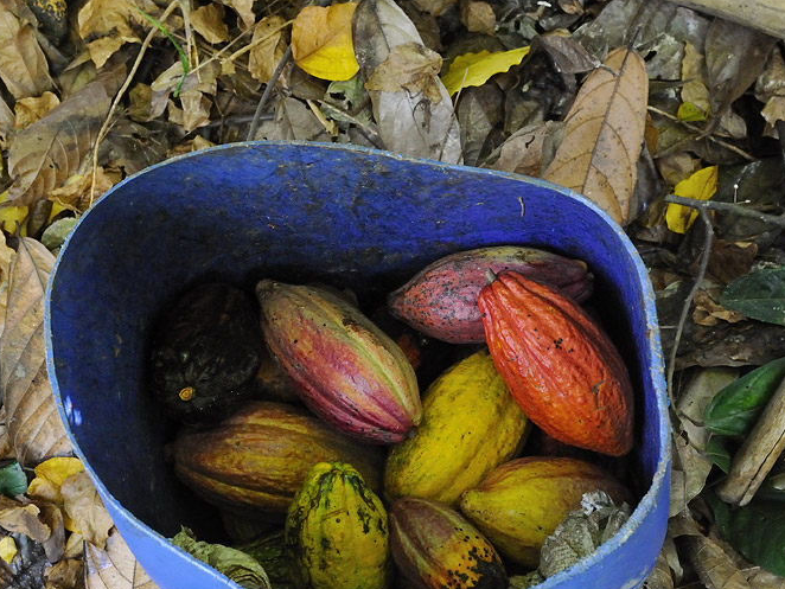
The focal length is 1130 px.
**Estimate the real-world distance between the spot at (91, 76) and the orange cacao pod at (559, 364). Give it in meters. No need to be exact. Leave out the unit.**
0.67

**Length of the straight line joining the cacao pod at (263, 459) and the yellow cacao pod at (339, 545)? Give it in meters. No need to be exact. Leave out the unit.**
0.12

**Ranking the orange cacao pod at (559, 364) and the spot at (696, 50) by distance from the camera, which comes out farther?**
spot at (696, 50)

**How far is the spot at (696, 50) away from the spot at (297, 179)? Give it in meters. No need to be exact. Leave out the unit.**
0.53

**depth from camera for the cacao pod at (263, 459)
Give it in meters. No need to be exact. Leave out the unit.**
0.97

**the spot at (91, 76) or the spot at (375, 206) nearer to camera**
spot at (375, 206)

**How far does the camera sit from the yellow cacao pod at (339, 545)? Give it in meters. No need to be exact. Leave out the unit.**
0.89

